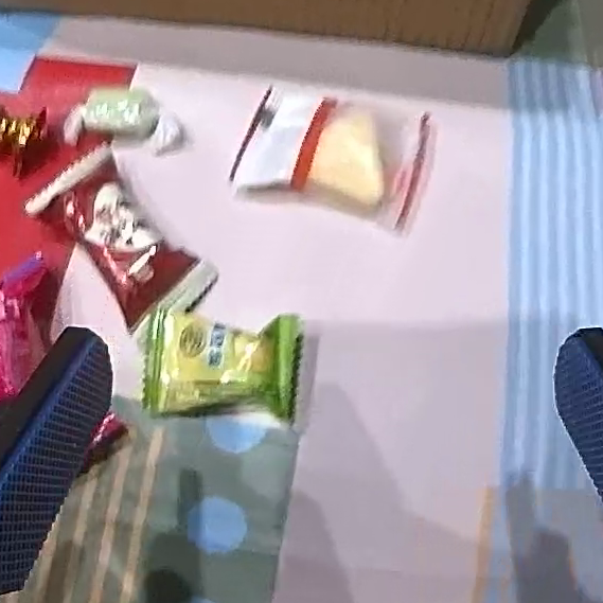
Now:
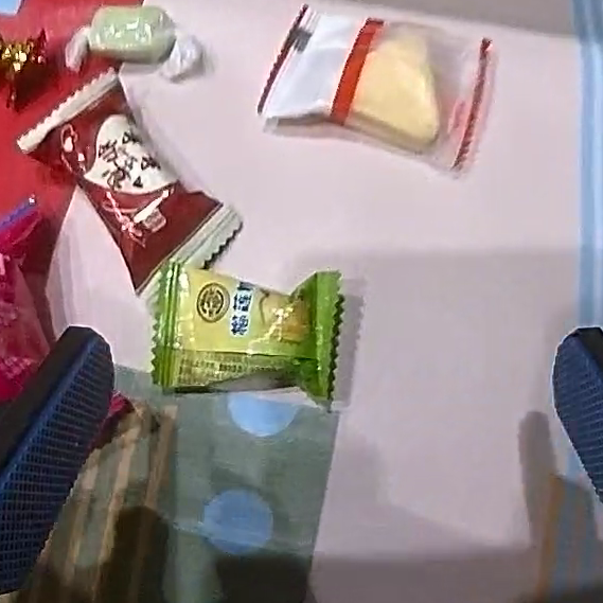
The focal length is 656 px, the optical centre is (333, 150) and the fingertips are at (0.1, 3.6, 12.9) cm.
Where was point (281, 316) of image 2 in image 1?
[249, 351]
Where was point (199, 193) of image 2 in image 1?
[181, 250]
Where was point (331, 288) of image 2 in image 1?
[291, 328]
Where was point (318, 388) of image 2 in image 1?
[281, 412]
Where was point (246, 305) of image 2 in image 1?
[220, 342]
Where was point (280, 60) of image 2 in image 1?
[248, 137]
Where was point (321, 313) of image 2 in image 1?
[283, 348]
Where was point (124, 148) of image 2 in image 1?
[117, 212]
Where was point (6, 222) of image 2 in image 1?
[17, 273]
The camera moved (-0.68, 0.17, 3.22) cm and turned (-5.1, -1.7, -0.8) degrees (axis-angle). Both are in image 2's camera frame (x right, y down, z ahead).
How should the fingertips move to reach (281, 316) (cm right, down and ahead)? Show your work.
Match in image 1: (249, 351)
Lens distortion: too large to triangulate
Estimated depth ≈ 14.6 cm
Right of the camera = (x - centre x) * depth / focal length = (281 - 333) * 14.6 / 656 = -1.2 cm
Down from the camera = (y - centre y) * depth / focal length = (316 - 150) * 14.6 / 656 = 3.7 cm
Offset = (right, down, depth) - fingertips = (-1.2, 3.7, 14.6) - (0.1, 3.6, 12.9) = (-1.3, 0.1, 1.7) cm
Would closing now pinch that exact spot? no
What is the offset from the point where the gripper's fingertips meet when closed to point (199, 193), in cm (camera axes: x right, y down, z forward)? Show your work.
Match in image 1: (181, 250)
Lens distortion: small
Without the rotation = (181, 250) rotated by (5.1, 1.7, 0.8) degrees = (202, 188)
Disparity in y = 188 - 193 = -5 px, too small to triangulate
Estimated depth ≈ 16.5 cm
Right of the camera = (x - centre x) * depth / focal length = (199 - 333) * 16.5 / 656 = -3.4 cm
Down from the camera = (y - centre y) * depth / focal length = (193 - 150) * 16.5 / 656 = 1.1 cm
Offset = (right, down, depth) - fingertips = (-3.4, 1.1, 16.5) - (0.1, 3.6, 12.9) = (-3.5, -2.5, 3.6) cm
Would closing now pinch that exact spot? no
